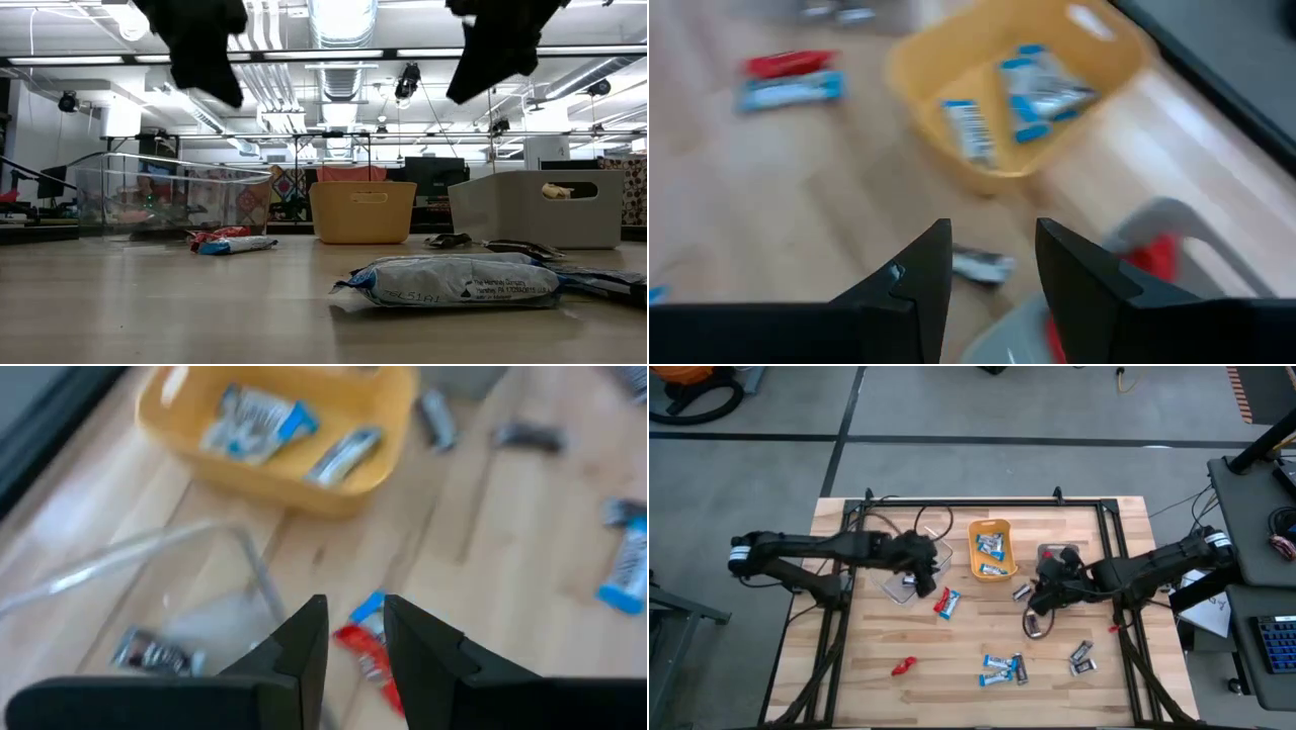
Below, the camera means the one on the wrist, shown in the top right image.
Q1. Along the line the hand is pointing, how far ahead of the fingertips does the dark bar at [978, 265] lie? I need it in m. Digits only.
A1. 0.124

